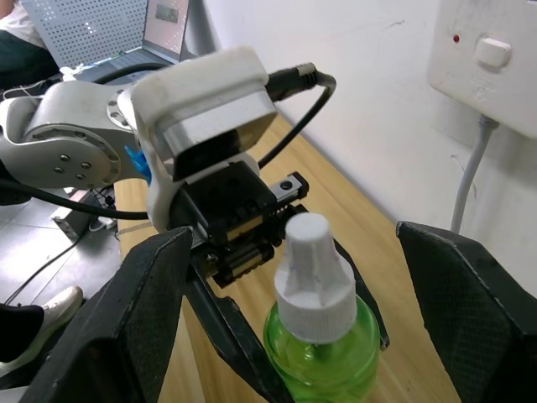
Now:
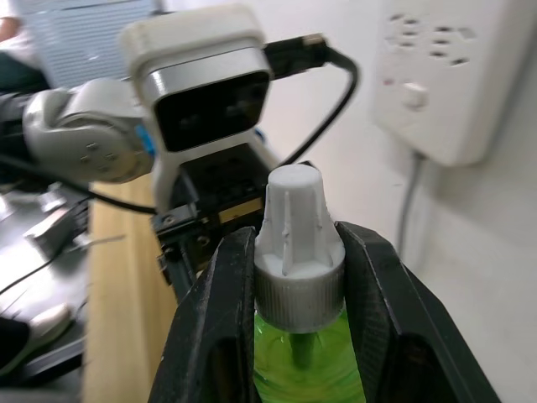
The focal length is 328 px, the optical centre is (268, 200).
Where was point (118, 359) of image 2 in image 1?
hidden
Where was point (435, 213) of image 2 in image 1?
[501, 187]
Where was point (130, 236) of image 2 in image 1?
hidden
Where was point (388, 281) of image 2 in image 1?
on the gripper
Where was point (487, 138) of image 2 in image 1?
out of view
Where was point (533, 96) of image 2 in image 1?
out of view
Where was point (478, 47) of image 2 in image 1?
out of view
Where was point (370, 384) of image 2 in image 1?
on the gripper
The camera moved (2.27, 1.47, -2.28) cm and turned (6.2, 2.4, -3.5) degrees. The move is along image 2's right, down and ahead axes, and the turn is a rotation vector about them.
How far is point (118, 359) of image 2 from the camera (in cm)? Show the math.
In image 1: hidden, so can't triangulate
Depth ≈ 30.7 cm
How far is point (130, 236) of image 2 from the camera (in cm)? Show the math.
In image 1: hidden, so can't triangulate
Depth ≈ 44.2 cm
